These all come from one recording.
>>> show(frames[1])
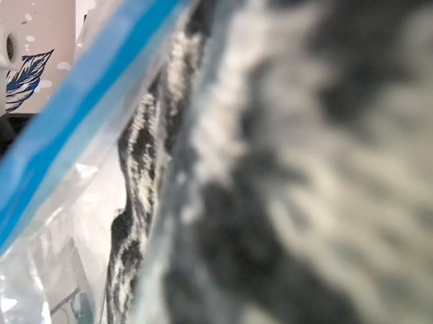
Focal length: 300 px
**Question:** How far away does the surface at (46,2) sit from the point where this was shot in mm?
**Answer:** 642 millimeters.

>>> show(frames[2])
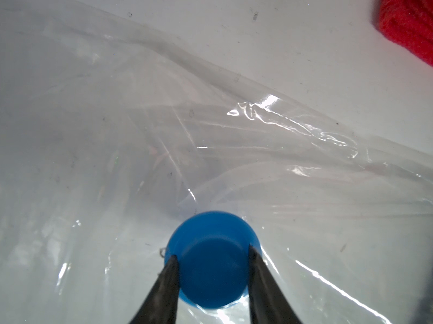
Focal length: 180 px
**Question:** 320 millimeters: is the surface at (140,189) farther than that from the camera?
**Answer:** No.

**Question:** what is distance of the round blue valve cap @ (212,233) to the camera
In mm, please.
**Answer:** 89 millimeters.

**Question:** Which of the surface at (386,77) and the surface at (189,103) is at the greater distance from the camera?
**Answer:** The surface at (386,77).

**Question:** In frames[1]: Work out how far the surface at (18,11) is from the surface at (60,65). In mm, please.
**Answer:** 117 millimeters.

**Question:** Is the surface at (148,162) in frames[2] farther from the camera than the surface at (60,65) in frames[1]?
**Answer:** No.

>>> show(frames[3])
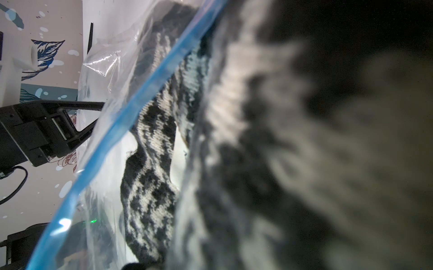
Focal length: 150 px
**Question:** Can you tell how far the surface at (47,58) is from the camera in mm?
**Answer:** 482 millimeters.

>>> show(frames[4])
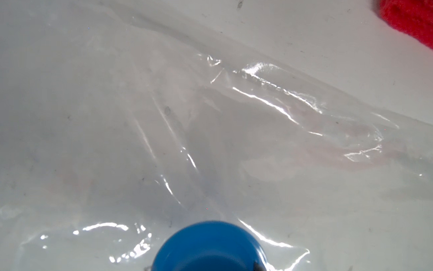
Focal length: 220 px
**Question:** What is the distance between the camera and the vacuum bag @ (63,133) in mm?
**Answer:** 145 millimeters.

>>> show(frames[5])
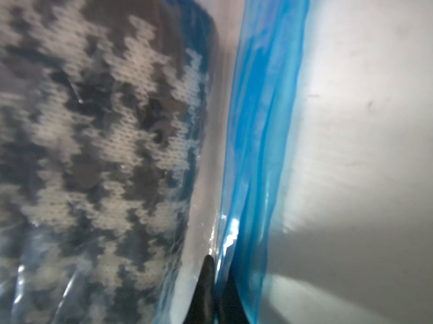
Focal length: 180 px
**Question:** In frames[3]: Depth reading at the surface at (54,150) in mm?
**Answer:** 184 millimeters.

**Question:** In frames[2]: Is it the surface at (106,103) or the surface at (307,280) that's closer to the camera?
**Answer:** The surface at (106,103).

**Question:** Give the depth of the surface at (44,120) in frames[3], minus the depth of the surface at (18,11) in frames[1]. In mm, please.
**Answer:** -442 millimeters.

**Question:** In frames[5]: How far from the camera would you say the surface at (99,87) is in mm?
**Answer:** 58 millimeters.

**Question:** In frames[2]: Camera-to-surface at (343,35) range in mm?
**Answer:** 159 millimeters.

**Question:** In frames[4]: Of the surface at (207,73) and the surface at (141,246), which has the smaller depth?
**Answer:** The surface at (141,246).

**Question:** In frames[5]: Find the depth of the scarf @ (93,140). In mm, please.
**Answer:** 61 millimeters.

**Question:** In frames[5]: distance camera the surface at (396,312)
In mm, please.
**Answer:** 52 millimeters.

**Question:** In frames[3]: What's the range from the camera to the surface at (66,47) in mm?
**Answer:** 505 millimeters.

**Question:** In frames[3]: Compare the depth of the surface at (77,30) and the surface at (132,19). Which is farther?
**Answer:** The surface at (77,30).

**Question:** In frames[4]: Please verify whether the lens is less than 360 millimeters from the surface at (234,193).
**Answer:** Yes.

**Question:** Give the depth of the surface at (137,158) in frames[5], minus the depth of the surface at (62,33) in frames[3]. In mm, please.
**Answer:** -423 millimeters.

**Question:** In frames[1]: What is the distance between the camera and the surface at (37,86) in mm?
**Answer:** 653 millimeters.

